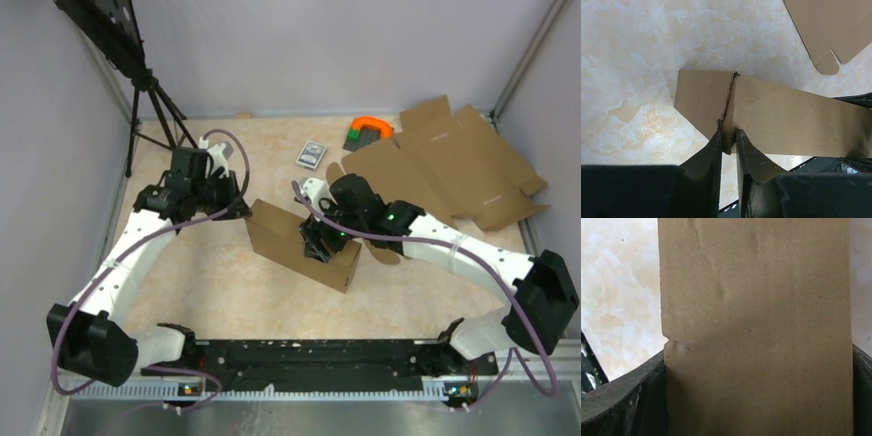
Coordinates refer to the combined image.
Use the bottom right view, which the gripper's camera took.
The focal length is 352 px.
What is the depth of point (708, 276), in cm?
10.9
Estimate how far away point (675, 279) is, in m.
0.110
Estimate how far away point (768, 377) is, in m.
0.110
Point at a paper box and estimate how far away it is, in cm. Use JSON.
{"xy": [754, 268], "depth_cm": 10.8}
